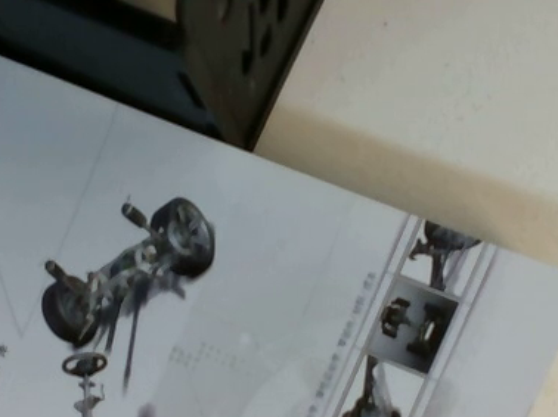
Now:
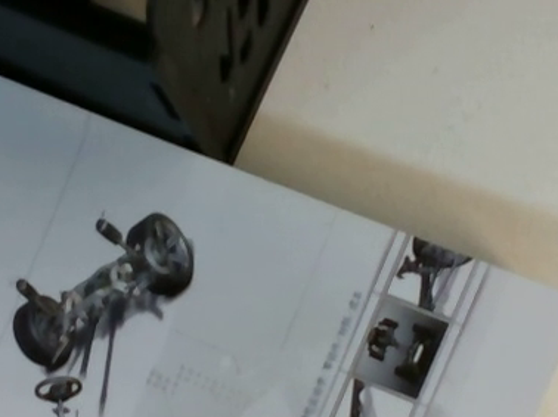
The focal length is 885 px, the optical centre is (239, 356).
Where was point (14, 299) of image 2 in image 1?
[42, 279]
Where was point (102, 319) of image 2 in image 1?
[127, 298]
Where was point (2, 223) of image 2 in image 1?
[32, 206]
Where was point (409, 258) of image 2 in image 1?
[421, 241]
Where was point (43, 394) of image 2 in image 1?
[70, 369]
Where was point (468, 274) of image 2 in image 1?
[477, 256]
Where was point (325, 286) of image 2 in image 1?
[340, 267]
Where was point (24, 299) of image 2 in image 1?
[52, 279]
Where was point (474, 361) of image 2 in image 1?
[482, 338]
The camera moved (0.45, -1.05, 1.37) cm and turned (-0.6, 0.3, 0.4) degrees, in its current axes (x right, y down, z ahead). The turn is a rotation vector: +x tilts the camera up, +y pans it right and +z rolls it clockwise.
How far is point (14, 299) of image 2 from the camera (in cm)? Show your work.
Same point in image 1: (42, 279)
Lens distortion: small
Corrected for the turn = (42, 279) rotated by (0.6, -0.3, -0.4) degrees = (36, 271)
Parallax in y = 271 − 299 = -28 px
Pixels from centre = 271 − 356 = -85 px
Depth = (focal length × move down − pixels from centre × move ahead) ÷ parallax = (885 × (-1.05) − (-85) × 1.37) ÷ (-28) = (-929.25 − (-116.45)) ÷ (-28) = -812.8 ÷ (-28) = 29.0 cm
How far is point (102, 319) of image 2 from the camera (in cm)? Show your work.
Same point in image 1: (127, 298)
Lens distortion: small
Corrected for the turn = (127, 298) rotated by (0.6, -0.3, -0.4) degrees = (122, 289)
Parallax in y = 289 − 319 = -30 px
Pixels from centre = 289 − 356 = -67 px
Depth = (focal length × move down − pixels from centre × move ahead) ÷ parallax = (885 × (-1.05) − (-67) × 1.37) ÷ (-30) = (-929.25 − (-91.79)) ÷ (-30) = -837.46 ÷ (-30) = 27.9 cm
